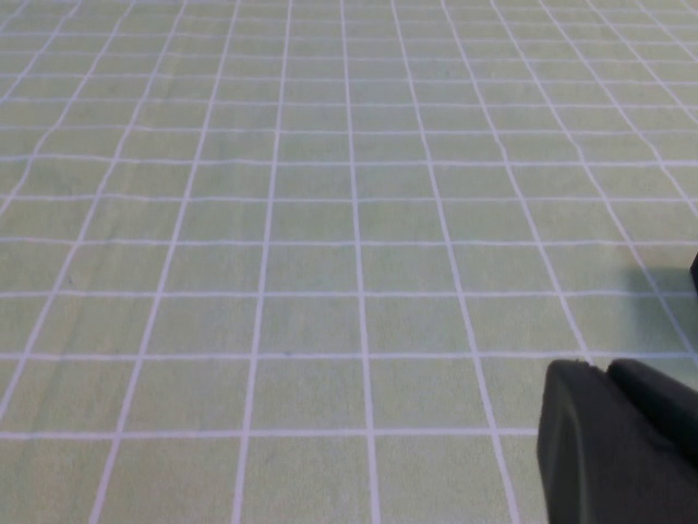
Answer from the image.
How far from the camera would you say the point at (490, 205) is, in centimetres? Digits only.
38.2
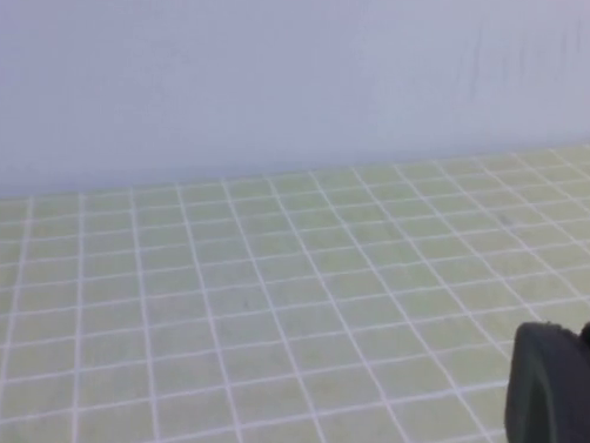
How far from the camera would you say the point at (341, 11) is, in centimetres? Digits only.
71.1
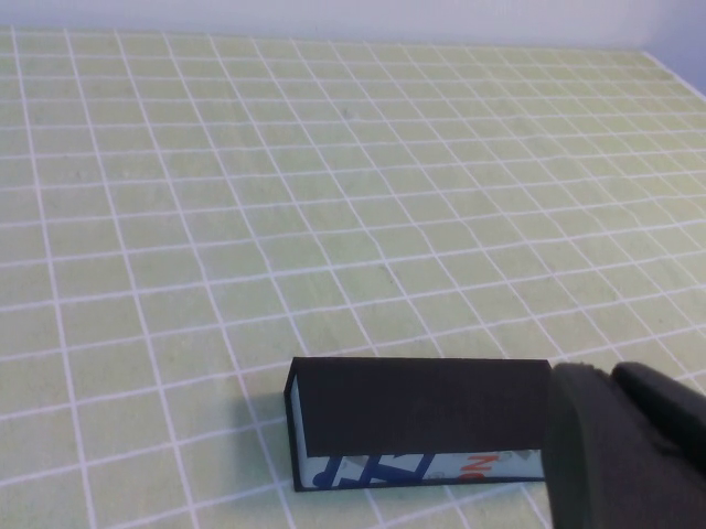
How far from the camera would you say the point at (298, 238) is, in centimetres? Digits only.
53.1
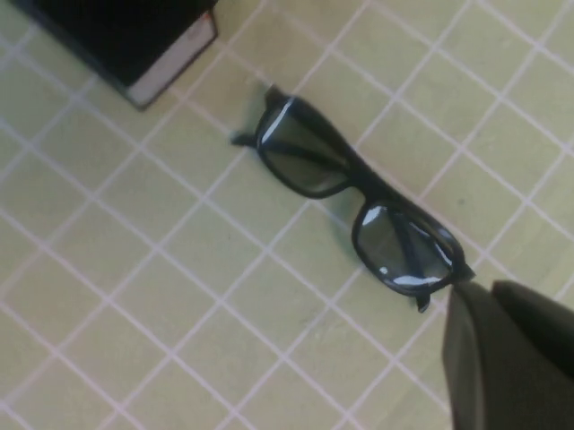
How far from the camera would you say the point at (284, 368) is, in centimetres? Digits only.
31.4
